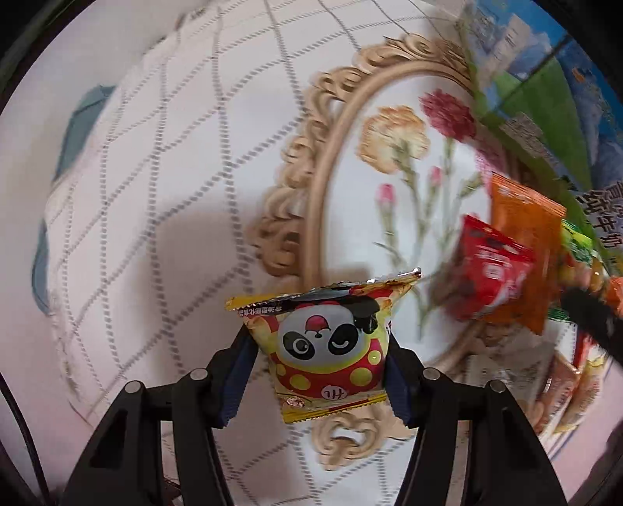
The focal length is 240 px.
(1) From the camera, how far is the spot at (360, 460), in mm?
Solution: 111 millimeters.
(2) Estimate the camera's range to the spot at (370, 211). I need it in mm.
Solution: Roughly 116 millimeters from the viewpoint.
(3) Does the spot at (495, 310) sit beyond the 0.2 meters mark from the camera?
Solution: no
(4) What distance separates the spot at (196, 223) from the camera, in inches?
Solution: It's roughly 4.7 inches from the lens.
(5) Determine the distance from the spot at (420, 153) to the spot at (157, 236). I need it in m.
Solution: I'd say 0.160 meters.
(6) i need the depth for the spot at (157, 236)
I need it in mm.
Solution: Roughly 121 millimeters from the viewpoint.
